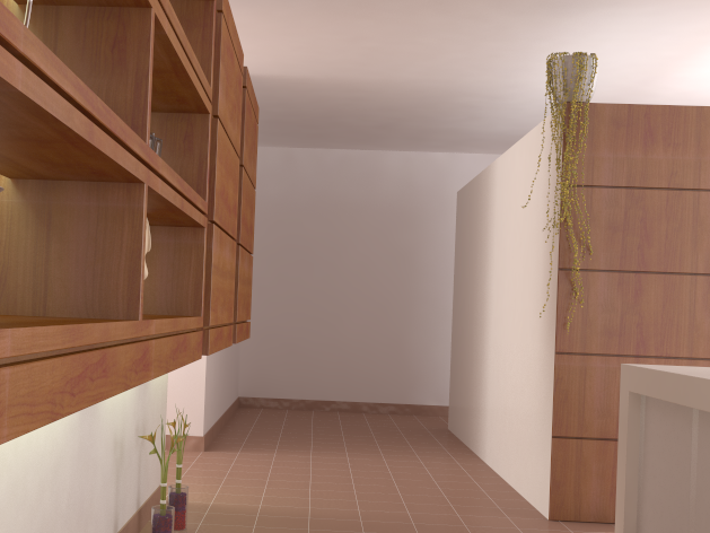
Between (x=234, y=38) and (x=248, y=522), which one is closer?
(x=234, y=38)

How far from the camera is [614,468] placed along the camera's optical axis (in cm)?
485

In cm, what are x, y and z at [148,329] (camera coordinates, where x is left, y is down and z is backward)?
(42, 13, -200)

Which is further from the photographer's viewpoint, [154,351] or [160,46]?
[160,46]

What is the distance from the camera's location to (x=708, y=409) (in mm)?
3121

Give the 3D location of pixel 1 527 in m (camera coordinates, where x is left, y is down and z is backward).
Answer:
(0.82, 0.61, -2.24)

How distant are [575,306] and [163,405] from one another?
202 cm

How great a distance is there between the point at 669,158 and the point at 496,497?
76.5 inches

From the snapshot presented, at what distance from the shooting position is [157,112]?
2969mm

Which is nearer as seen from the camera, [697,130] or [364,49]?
[697,130]

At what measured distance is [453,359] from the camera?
837 centimetres

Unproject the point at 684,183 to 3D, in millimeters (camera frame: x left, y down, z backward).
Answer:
(-1556, -391, -4925)

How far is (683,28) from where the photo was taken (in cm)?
543

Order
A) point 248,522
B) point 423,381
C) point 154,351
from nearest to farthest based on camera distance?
point 154,351 → point 248,522 → point 423,381

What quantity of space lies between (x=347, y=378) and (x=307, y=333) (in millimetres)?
570

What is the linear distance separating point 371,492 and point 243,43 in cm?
267

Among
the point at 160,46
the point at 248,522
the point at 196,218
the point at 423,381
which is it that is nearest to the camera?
the point at 160,46

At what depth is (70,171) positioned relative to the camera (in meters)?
1.76

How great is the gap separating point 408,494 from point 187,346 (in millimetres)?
2961

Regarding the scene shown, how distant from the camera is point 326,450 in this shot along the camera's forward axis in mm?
6847

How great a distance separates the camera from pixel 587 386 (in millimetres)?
4864

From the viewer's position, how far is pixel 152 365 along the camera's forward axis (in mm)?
2074

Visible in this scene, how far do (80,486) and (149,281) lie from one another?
68 centimetres
